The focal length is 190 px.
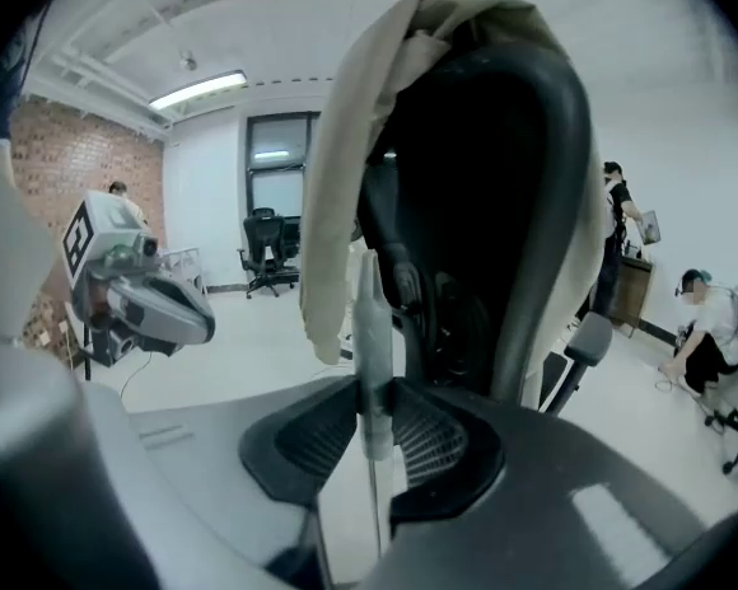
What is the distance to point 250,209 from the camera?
7.918ft

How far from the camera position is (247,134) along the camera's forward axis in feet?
6.645

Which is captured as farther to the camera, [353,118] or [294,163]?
[294,163]

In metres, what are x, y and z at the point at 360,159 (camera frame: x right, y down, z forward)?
(-0.009, -0.127, 0.156)

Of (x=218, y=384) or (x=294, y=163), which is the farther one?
(x=294, y=163)

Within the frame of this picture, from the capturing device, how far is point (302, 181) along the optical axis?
2467 mm

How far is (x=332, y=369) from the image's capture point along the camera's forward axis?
113.5 cm

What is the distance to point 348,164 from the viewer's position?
15.5 centimetres

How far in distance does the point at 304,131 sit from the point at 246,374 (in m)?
3.094

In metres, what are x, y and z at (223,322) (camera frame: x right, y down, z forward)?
(-1.458, 0.286, 1.675)

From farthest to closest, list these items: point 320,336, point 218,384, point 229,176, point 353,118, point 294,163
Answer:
1. point 294,163
2. point 229,176
3. point 218,384
4. point 320,336
5. point 353,118

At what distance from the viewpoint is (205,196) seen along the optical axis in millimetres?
2005

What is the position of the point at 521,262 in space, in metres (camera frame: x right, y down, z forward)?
(0.155, -0.032, 0.163)

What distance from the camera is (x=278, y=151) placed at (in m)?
2.252

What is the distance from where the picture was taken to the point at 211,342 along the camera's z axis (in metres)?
1.343

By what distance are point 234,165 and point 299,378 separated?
8.999ft

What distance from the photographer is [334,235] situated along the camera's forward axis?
0.614 feet

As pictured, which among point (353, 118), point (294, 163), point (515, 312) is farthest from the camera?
point (294, 163)

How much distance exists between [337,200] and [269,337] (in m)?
1.577

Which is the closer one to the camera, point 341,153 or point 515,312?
point 341,153

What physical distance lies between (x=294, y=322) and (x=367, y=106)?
1763 millimetres

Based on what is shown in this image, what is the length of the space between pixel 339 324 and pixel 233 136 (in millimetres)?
3200

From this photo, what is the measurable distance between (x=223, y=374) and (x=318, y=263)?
52.28 inches
